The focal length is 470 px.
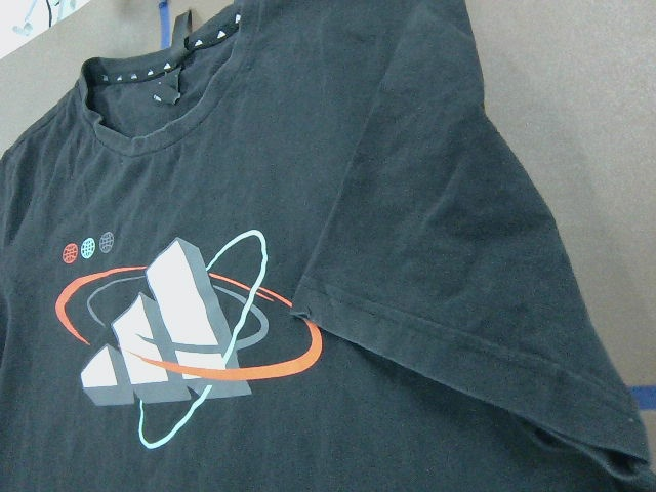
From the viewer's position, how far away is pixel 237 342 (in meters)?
0.307

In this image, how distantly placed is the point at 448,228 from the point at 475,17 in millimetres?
133

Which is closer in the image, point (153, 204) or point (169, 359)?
point (169, 359)

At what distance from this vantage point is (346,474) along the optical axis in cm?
25.3

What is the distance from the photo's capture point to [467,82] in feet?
0.826

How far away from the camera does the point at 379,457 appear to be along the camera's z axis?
0.807 feet

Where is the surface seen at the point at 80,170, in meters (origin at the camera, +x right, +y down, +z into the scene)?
(-0.223, -0.066, 0.424)

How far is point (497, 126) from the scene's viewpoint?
25.8 centimetres

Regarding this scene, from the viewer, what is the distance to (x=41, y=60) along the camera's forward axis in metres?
0.498

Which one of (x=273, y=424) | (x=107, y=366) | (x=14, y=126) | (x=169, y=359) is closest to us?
(x=273, y=424)

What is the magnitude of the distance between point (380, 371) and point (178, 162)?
0.223 metres

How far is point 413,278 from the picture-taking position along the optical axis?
0.245 m

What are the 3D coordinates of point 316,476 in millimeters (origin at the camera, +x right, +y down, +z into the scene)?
(-7, 127, 261)

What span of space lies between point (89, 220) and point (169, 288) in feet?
0.389

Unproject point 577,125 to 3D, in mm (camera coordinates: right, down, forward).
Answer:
(125, -60, 238)

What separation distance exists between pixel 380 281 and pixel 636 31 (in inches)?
7.06

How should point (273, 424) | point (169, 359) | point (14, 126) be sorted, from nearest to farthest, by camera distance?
1. point (273, 424)
2. point (169, 359)
3. point (14, 126)

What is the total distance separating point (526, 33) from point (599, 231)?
4.63 inches

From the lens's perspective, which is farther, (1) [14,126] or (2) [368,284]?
(1) [14,126]

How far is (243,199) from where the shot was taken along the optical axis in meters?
0.328

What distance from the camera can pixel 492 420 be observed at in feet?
0.738

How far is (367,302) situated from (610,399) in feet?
0.392

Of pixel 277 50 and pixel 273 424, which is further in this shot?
pixel 277 50
